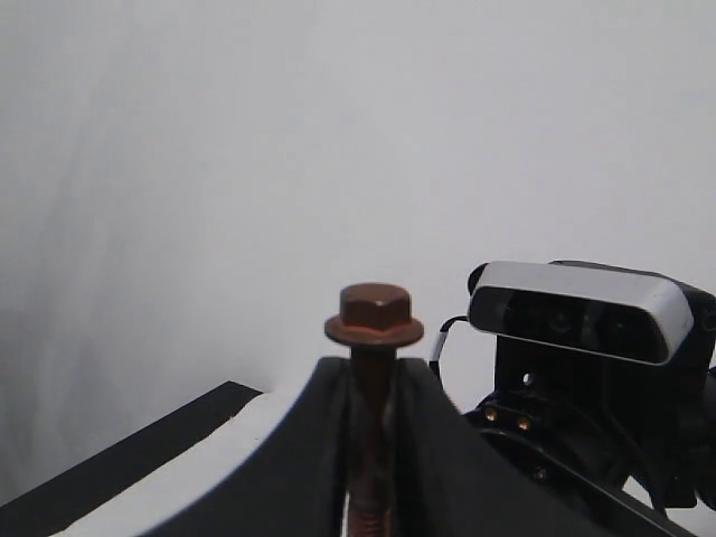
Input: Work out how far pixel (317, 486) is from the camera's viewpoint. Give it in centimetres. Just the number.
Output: 7.1
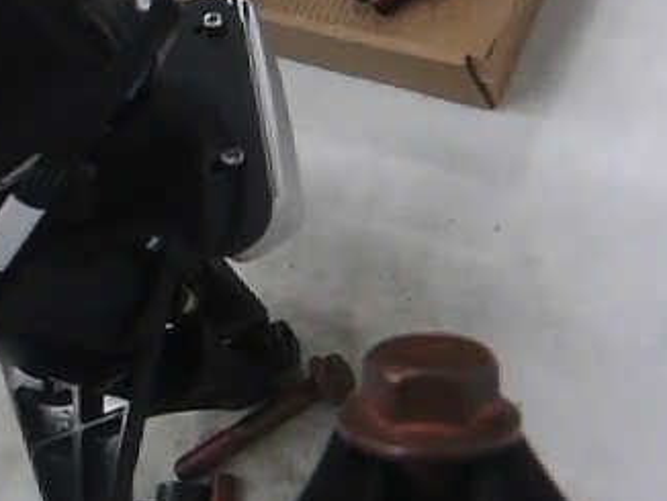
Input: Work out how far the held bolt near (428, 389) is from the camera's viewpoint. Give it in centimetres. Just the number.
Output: 10.3
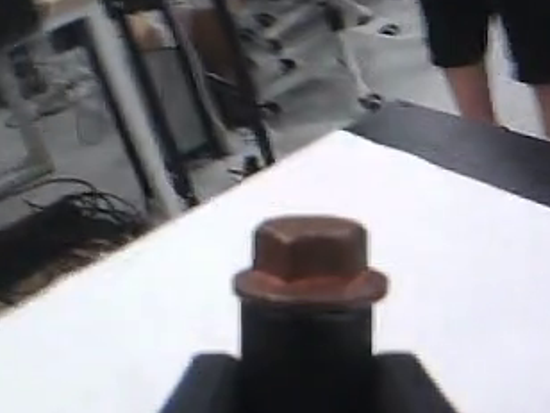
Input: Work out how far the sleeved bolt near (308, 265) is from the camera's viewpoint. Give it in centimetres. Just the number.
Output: 10.8
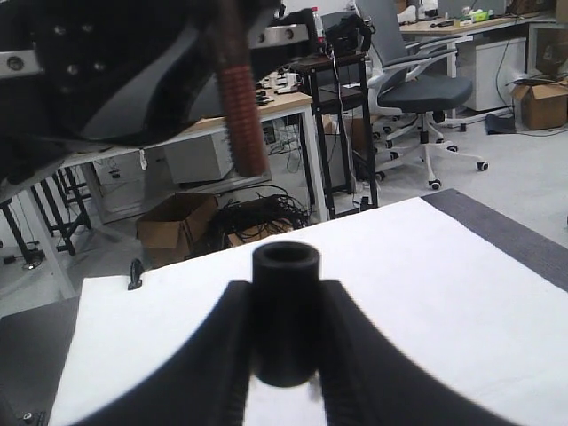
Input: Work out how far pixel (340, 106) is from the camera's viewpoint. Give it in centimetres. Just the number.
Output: 214.4
